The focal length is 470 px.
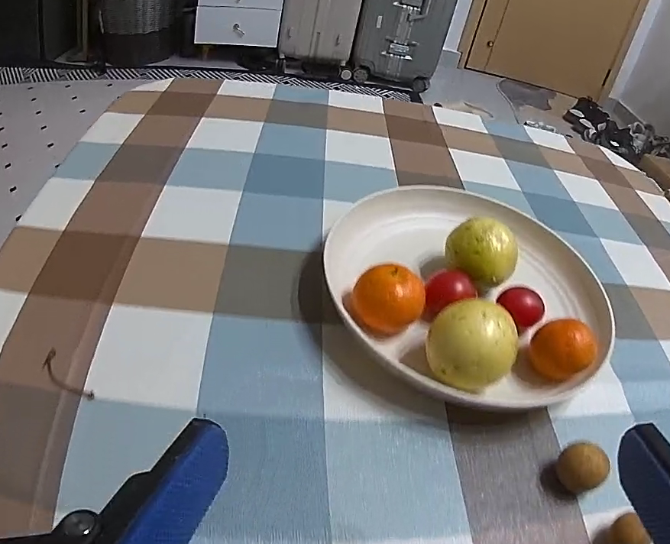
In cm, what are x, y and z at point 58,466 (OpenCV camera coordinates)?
(-13.9, 9.0, 18.5)

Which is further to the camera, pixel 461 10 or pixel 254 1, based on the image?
pixel 461 10

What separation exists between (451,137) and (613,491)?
407 millimetres

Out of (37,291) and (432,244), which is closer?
(37,291)

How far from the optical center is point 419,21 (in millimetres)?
1590

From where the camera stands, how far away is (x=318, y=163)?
41.3 cm

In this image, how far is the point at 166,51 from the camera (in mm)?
1733

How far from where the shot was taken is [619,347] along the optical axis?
0.292m

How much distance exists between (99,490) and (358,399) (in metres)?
0.142

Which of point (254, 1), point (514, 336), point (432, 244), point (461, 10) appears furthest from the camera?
point (461, 10)

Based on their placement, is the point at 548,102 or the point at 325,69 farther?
the point at 548,102

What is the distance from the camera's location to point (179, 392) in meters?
0.229

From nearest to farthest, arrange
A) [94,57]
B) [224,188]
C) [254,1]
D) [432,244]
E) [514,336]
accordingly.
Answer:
1. [514,336]
2. [432,244]
3. [224,188]
4. [254,1]
5. [94,57]

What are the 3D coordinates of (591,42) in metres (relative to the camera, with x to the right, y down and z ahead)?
(1.313, -1.264, 2.026)

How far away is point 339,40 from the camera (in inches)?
66.17

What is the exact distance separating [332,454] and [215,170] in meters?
0.261

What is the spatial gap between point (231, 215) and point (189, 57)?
1.766 metres

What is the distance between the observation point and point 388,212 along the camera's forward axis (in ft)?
1.115

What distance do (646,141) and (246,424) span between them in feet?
6.799

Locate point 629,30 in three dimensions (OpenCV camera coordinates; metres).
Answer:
(1.511, -1.342, 1.923)

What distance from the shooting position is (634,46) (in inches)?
77.63

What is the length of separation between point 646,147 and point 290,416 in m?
2.010

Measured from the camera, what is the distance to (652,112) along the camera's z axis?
1906 mm
